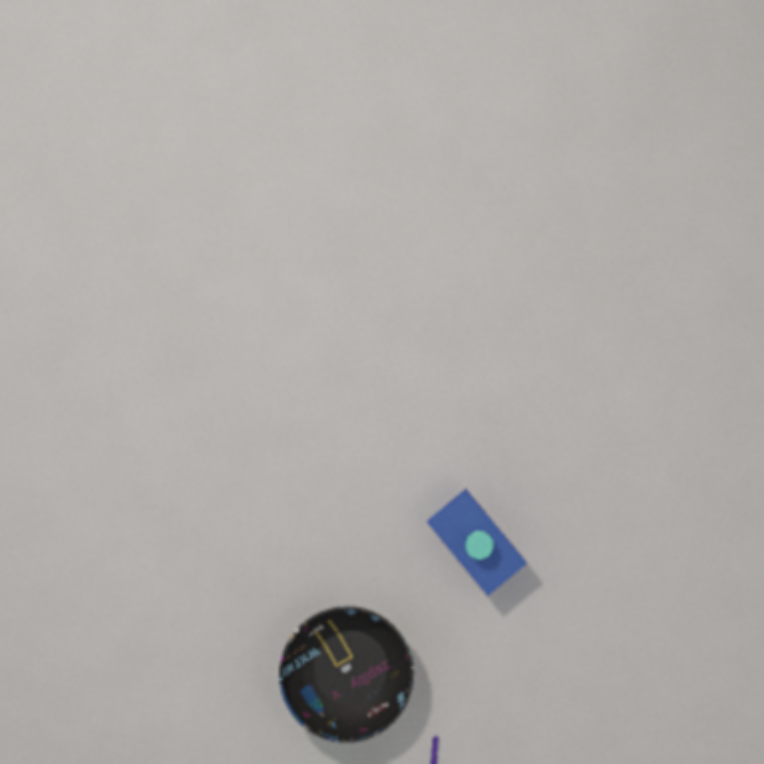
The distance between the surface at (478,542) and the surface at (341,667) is 15.4 cm.
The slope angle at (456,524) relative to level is 0 degrees.
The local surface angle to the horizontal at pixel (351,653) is 0 degrees.
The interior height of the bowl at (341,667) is 3.4 cm.
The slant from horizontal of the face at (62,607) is 0 degrees.
